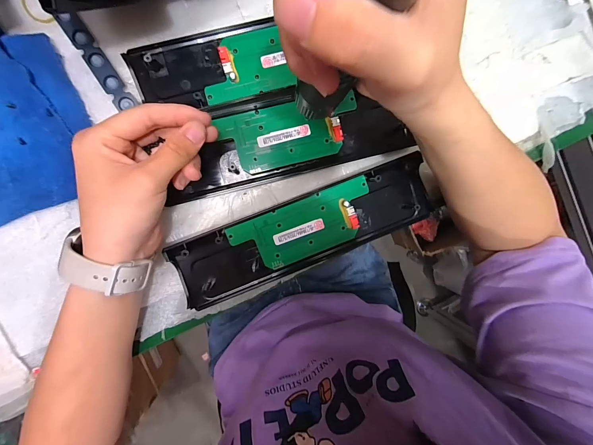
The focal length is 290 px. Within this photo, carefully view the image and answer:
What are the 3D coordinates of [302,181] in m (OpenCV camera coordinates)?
(0.006, -0.039, 0.276)

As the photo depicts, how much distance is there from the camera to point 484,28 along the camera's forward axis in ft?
0.918

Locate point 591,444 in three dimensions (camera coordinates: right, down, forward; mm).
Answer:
(166, 125, 161)

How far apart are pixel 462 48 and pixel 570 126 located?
14.6 centimetres

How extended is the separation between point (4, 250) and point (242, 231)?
0.686ft

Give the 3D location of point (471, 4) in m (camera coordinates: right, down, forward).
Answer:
(0.170, -0.212, 0.277)

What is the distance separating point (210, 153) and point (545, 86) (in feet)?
1.134

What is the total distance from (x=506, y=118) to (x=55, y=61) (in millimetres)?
426

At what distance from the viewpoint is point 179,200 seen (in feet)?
0.857

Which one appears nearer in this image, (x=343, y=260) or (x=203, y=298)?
(x=203, y=298)

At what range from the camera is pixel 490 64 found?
0.935 feet

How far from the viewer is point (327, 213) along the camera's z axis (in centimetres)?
26.9

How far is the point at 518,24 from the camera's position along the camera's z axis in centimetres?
28.3

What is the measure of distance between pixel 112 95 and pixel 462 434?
37.6 centimetres

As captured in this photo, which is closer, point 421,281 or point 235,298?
point 235,298

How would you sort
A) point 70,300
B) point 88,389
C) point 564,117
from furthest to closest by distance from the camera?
point 564,117, point 88,389, point 70,300

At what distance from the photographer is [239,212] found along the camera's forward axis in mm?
270

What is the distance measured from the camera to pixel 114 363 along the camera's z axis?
9.12 inches

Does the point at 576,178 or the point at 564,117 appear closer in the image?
the point at 564,117

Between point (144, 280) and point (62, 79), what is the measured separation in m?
0.190

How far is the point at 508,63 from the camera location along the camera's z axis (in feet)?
0.938

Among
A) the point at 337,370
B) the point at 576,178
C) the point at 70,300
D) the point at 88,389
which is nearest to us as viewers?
the point at 70,300

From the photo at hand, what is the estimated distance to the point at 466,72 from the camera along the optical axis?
28.9 centimetres
